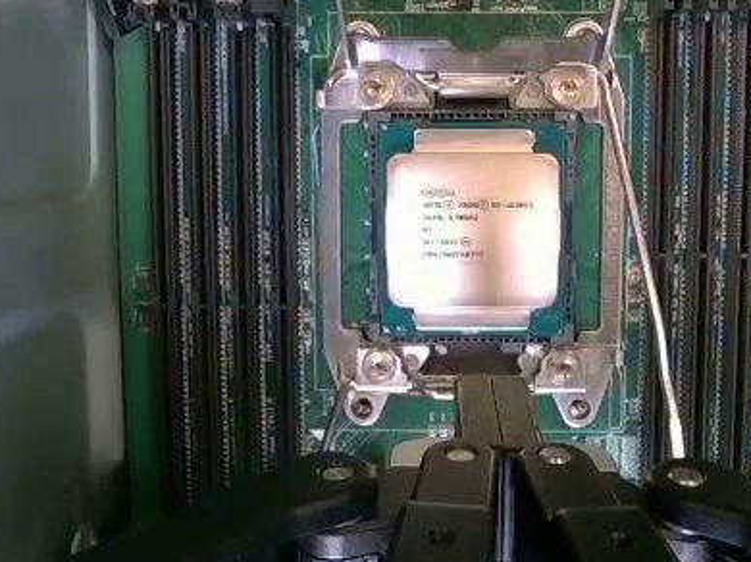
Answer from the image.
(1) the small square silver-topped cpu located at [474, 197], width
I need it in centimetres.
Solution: 4.3 cm
